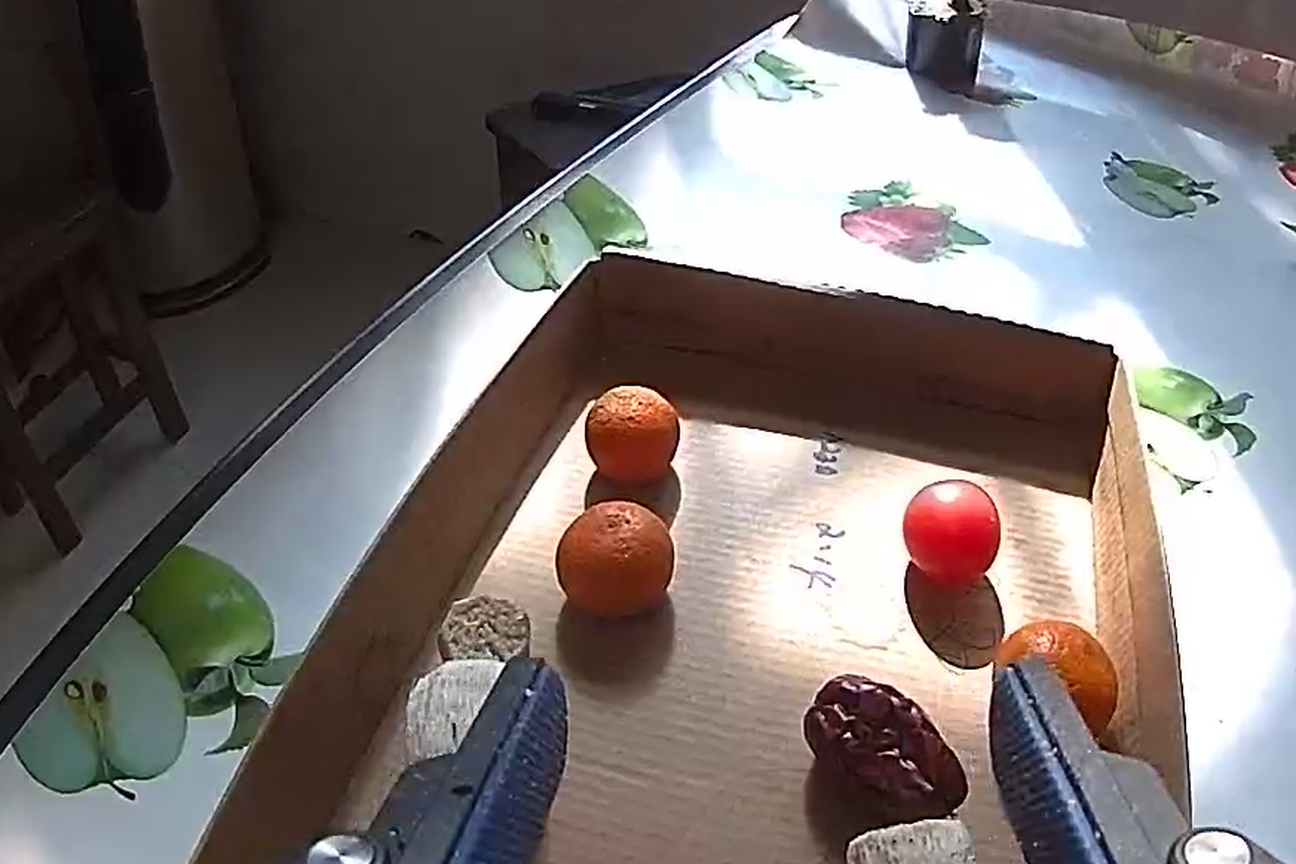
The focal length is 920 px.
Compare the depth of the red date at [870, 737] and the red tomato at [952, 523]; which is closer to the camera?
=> the red date
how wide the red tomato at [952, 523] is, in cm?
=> About 2.9 cm.
